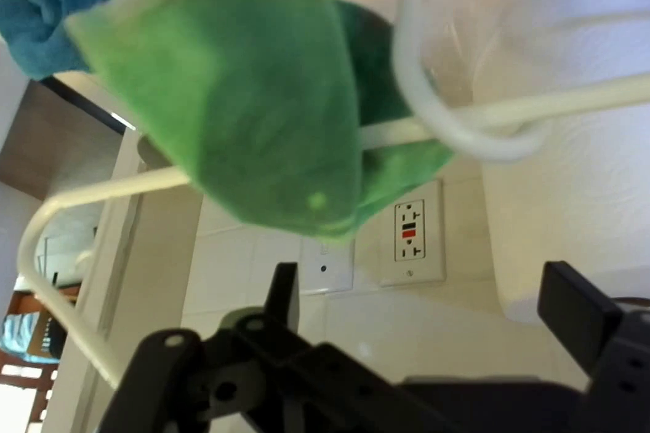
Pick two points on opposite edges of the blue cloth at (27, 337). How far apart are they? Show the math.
Physical span ≈ 42.4 cm
Edges: (27, 313), (27, 361)
Span in the image = 361 - 313 = 48 px
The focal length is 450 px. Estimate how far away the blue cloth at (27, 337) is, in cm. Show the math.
Depth = focal length · physical span / span in the image = 450 · 42.4 / 48 = 397.5 cm
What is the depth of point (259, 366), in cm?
10.6
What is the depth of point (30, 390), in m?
4.545
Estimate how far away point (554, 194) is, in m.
0.287
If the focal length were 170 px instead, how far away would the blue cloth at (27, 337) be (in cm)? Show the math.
Depth = focal length · physical span / span in the image = 170 · 42.4 / 48 = 150.2 cm
